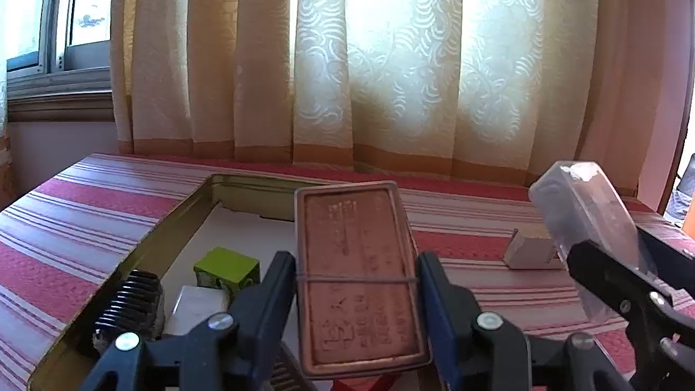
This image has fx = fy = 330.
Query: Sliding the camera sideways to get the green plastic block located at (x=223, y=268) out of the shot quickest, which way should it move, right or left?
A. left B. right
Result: B.
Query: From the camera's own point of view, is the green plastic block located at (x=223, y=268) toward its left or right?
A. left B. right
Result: A.
